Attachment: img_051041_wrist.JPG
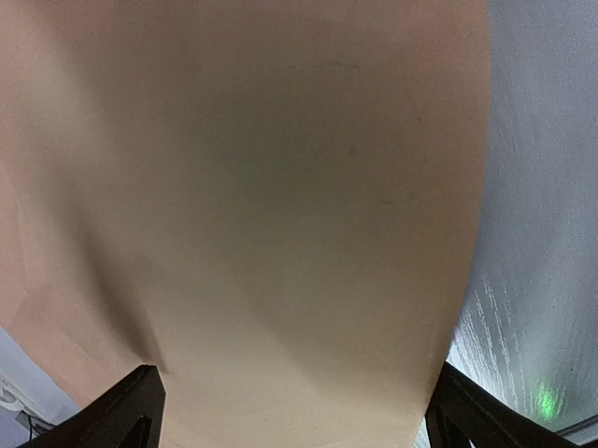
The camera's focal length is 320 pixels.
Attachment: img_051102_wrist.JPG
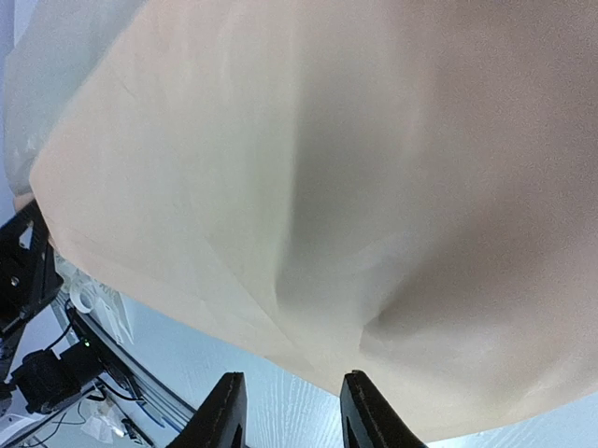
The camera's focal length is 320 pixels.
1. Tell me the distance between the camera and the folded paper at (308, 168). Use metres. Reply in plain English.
From the viewpoint of this photo, the folded paper at (308, 168) is 0.125 meters away.
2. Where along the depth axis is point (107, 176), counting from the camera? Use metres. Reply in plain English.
Point (107, 176) sits 0.218 meters from the camera.
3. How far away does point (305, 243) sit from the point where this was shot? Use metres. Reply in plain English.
The distance from the camera to point (305, 243) comes out to 0.140 meters.
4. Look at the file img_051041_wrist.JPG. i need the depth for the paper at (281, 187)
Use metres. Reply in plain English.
The scene depth at the paper at (281, 187) is 0.067 meters.
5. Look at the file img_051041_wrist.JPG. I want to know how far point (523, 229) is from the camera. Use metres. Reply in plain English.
Point (523, 229) is at a depth of 0.064 meters.
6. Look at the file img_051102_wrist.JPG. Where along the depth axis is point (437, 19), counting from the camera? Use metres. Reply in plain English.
The camera is separated from point (437, 19) by 0.077 meters.
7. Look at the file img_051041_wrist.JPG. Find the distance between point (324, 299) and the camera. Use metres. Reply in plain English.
The picture puts point (324, 299) at a depth of 0.078 meters.
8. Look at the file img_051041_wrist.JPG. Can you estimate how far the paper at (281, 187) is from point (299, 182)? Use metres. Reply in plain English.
Going straight from point (299, 182) to the paper at (281, 187) covers 0.004 meters.
